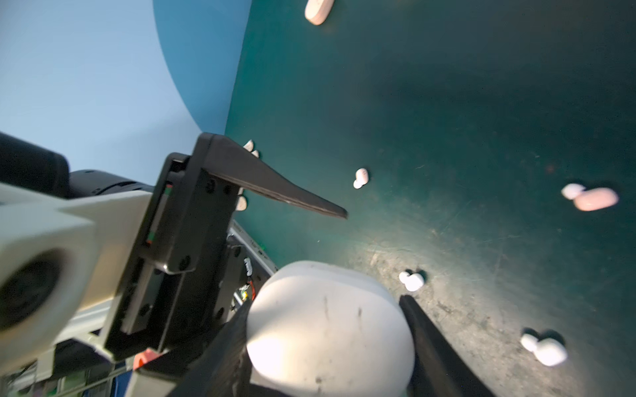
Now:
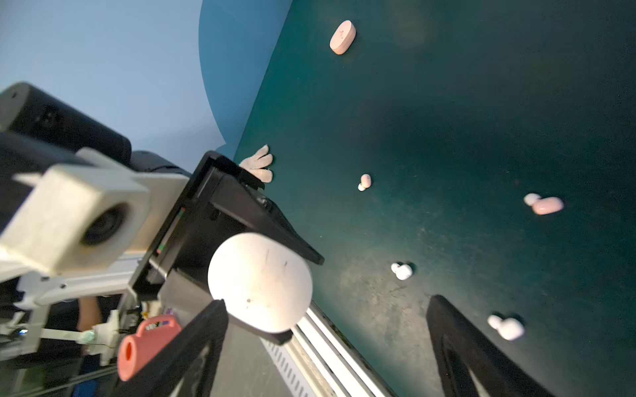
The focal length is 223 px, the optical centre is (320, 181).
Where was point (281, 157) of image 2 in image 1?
[267, 153]
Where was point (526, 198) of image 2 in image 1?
[565, 191]
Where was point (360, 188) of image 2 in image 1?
[356, 185]
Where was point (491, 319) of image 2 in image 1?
[524, 338]
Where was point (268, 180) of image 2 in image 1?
hidden
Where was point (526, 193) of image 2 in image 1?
[565, 183]
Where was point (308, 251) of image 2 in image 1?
moved
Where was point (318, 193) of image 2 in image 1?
[311, 192]
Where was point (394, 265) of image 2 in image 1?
[402, 274]
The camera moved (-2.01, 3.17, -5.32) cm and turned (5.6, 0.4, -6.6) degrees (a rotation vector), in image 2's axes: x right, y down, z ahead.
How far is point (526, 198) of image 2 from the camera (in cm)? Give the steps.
Match in image 1: (565, 191)
Lens distortion: small
Without the rotation = (565, 191) rotated by (-5.6, -0.4, 6.6) degrees = (561, 241)
Disparity in y = 241 − 198 = 43 px
Pixels from centre = 241 − 181 = 60 px
Depth = (focal length × move down − pixels from centre × move ahead) ÷ disparity = (223 × 3.17 − 60 × (-5.32)) ÷ 43 = (706.91 − (-319.2)) ÷ 43 = 1026.11 ÷ 43 = 23.9 cm
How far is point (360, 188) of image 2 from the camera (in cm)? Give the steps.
Match in image 1: (356, 185)
Lens distortion: small
Without the rotation = (356, 185) rotated by (-5.6, -0.4, 6.6) degrees = (353, 211)
Disparity in y = 211 − 188 = 23 px
Pixels from centre = 211 − 181 = 30 px
Depth = (focal length × move down − pixels from centre × move ahead) ÷ disparity = (223 × 3.17 − 30 × (-5.32)) ÷ 23 = (706.91 − (-159.6)) ÷ 23 = 866.51 ÷ 23 = 37.7 cm
